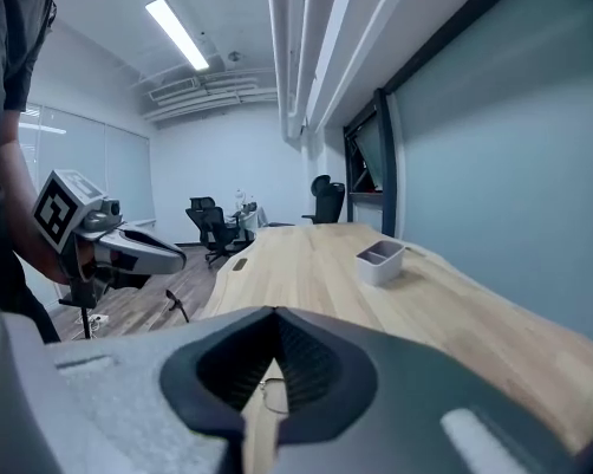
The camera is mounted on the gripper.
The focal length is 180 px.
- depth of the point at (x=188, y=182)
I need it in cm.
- 299.3 cm
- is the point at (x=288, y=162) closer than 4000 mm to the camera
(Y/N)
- Y
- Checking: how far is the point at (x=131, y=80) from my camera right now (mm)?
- 1552 mm
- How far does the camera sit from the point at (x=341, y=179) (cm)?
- 235.8 cm
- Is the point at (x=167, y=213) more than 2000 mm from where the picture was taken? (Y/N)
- Y
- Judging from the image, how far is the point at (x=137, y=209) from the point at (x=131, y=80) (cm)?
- 232.1 cm
